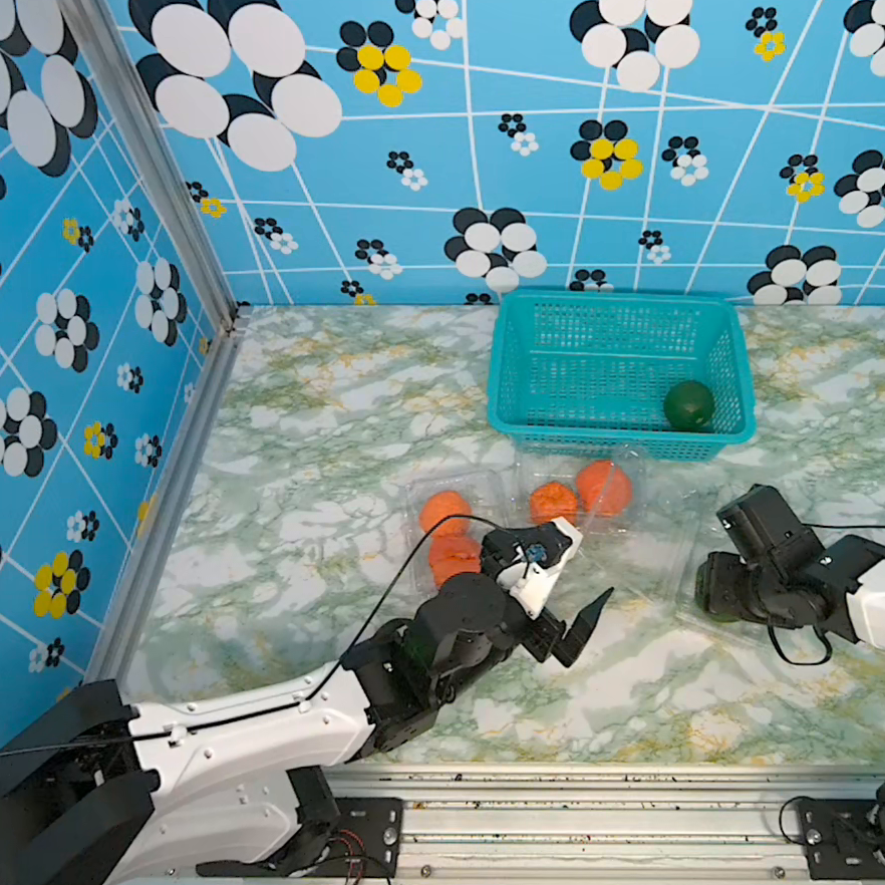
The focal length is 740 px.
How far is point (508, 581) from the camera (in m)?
0.715
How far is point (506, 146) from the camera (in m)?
1.041
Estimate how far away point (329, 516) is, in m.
0.992
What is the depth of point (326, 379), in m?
1.145
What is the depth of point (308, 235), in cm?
115.2
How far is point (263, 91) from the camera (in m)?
0.970
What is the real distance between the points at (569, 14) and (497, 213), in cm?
31.5
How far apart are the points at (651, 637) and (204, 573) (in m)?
0.571
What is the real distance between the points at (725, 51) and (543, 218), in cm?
34.8
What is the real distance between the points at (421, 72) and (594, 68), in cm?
22.3
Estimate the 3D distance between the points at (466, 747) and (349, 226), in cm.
75.4
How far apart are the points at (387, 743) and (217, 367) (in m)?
0.795
